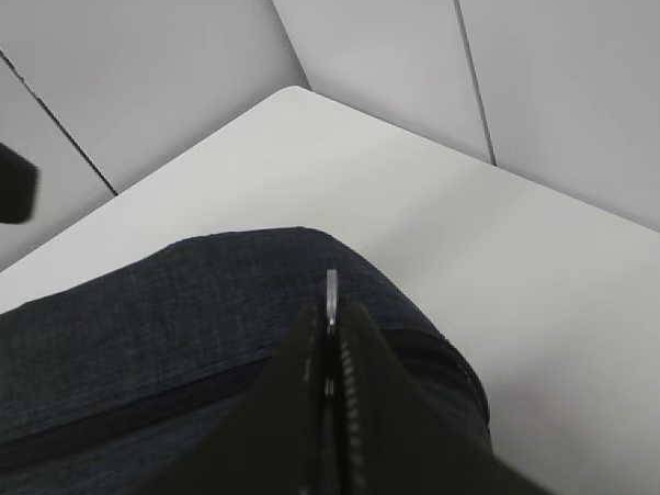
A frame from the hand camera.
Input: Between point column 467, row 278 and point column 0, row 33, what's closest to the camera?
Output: point column 467, row 278
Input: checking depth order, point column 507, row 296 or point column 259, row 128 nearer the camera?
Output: point column 507, row 296
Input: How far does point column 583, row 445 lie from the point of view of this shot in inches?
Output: 11
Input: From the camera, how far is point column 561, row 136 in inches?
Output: 15
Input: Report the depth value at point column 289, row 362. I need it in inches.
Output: 4
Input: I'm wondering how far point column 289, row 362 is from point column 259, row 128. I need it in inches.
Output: 27
